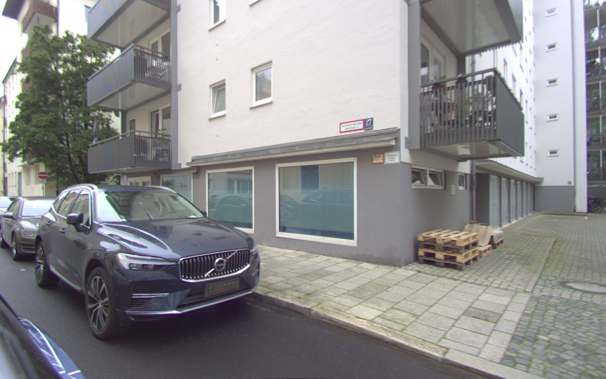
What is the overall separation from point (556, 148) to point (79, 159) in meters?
36.8

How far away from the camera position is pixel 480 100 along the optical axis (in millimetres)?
5413

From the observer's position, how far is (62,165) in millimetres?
22297

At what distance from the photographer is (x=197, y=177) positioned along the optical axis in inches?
408

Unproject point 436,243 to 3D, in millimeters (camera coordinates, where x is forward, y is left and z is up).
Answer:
(6099, -2679, -1032)

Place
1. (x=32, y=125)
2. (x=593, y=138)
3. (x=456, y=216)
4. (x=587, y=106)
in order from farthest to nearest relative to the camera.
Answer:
(x=593, y=138), (x=587, y=106), (x=32, y=125), (x=456, y=216)

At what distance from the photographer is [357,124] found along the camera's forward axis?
21.0 ft

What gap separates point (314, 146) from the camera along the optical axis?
702 cm

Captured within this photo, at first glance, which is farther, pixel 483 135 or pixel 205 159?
pixel 205 159

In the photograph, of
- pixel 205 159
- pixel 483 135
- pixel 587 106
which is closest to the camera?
pixel 483 135

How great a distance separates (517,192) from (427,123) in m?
15.4

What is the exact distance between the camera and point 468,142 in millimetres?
5714

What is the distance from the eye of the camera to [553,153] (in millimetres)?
24912

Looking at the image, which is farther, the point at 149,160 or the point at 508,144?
the point at 149,160

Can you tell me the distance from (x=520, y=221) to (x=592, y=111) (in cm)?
1630

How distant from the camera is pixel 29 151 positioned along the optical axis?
906 inches

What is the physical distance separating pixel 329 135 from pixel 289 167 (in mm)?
1508

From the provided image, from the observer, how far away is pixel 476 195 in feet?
31.3

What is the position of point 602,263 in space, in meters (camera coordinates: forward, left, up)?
(6.93, -6.70, -1.62)

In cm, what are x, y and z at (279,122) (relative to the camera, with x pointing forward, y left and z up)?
(786, 47, 161)

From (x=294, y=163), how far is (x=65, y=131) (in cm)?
2185

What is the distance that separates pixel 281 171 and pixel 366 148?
2583 millimetres

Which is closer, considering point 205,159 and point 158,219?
point 158,219
